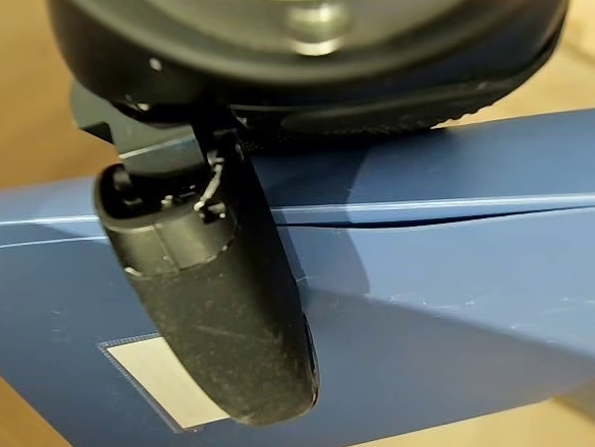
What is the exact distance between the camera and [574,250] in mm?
100

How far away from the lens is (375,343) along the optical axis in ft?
0.402

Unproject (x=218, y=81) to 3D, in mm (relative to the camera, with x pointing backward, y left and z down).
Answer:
(-53, 13, -24)

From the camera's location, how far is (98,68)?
0.054 metres

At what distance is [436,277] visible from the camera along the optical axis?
4.06 inches

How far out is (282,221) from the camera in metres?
0.089

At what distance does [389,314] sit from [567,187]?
64 mm

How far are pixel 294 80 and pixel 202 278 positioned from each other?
4.1 centimetres

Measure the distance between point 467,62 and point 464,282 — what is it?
0.265ft

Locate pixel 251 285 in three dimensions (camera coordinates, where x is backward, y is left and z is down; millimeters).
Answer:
(-65, 10, 13)

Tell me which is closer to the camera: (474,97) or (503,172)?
(474,97)

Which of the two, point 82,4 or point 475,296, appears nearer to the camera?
point 82,4

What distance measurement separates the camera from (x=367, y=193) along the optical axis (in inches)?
3.52

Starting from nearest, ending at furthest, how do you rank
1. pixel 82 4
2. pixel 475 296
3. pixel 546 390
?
pixel 82 4, pixel 475 296, pixel 546 390

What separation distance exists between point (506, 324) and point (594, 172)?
0.070 m

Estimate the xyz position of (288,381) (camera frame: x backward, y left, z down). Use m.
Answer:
(-0.080, 0.002, 0.042)

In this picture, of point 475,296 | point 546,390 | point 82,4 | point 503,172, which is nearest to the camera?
point 82,4

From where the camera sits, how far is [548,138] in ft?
0.318

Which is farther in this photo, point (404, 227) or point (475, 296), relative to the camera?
point (475, 296)

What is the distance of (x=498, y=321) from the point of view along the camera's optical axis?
0.126 m

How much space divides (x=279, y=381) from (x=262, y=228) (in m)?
0.041

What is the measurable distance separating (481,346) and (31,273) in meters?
0.179

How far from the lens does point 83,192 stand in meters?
0.091
